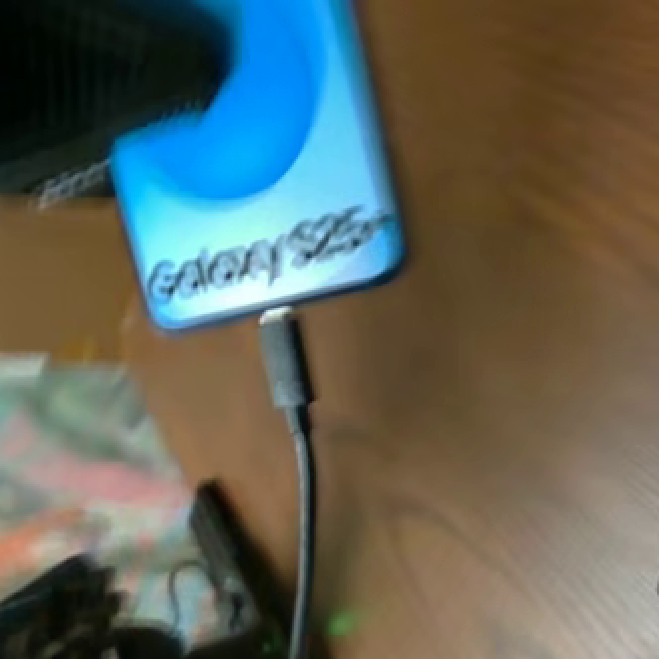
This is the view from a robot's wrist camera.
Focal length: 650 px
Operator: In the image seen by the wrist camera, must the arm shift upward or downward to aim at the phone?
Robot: up
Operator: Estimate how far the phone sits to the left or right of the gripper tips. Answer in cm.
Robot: left by 2.7 centimetres
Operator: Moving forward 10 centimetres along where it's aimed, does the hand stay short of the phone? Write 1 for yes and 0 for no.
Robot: 0
